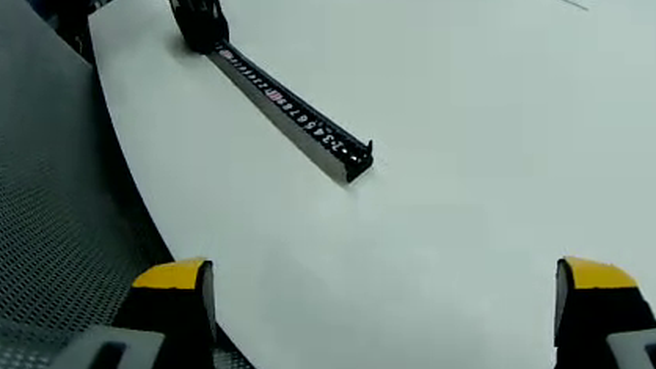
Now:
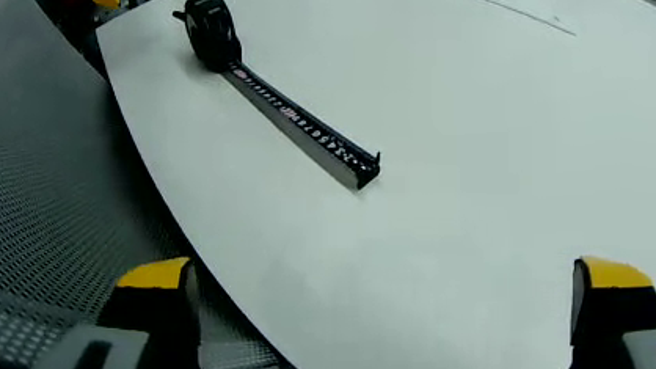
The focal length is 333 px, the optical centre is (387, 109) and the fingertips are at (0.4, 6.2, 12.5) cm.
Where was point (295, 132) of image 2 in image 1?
[281, 118]
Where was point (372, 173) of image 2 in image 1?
[363, 164]
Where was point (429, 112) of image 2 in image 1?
[428, 93]
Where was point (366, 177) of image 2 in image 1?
[356, 168]
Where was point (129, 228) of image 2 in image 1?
[111, 235]
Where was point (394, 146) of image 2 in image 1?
[389, 132]
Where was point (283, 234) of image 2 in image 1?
[263, 233]
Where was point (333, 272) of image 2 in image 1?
[319, 271]
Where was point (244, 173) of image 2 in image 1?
[225, 165]
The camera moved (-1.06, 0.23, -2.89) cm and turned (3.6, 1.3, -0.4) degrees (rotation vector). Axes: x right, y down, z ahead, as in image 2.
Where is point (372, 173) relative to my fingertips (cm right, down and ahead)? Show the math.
Match in image 1: (363, 164)
Lens distortion: small
With the camera's turn undone = (363, 164) rotated by (-3.6, -1.3, 0.4) degrees = (355, 186)
Parallax in x = 355 − 372 = -17 px
Pixels from centre = 355 − 387 = -32 px
Depth = (focal length × move right − pixels from centre × move ahead) ÷ parallax = (333 × (-1.06) − (-32) × (-2.89)) ÷ (-17) = (-352.98 − 92.48) ÷ (-17) = -445.46 ÷ (-17) = 26.2 cm
Right of the camera = (x − centre x) × depth ÷ focal length = (372 − 387) × 26.2 ÷ 333 = -1.2 cm
Down from the camera = (y − centre y) × depth ÷ focal length = (173 − 109) × 26.2 ÷ 333 = 5.0 cm
From the fingertips = (right, down, depth) − fingertips = (-1.2, 5.0, 26.2) − (0.4, 6.2, 12.5) = (-1.6, -1.2, 13.7) cm
Between the fingers? no
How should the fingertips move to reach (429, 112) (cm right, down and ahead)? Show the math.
Match in image 1: (428, 93)
Lens distortion: small
With the camera's turn undone = (428, 93) rotated by (-3.6, -1.3, 0.4) degrees = (420, 114)
Parallax in x = 420 − 429 = -9 px, too small to triangulate
Depth ≈ 32.3 cm
Right of the camera = (x − centre x) × depth ÷ focal length = (429 − 387) × 32.3 ÷ 333 = 4.1 cm
Down from the camera = (y − centre y) × depth ÷ focal length = (112 − 109) × 32.3 ÷ 333 = 0.3 cm
From the fingertips = (right, down, depth) − fingertips = (4.1, 0.3, 32.3) − (0.4, 6.2, 12.5) = (3.7, -5.9, 19.8) cm
Between the fingers? no
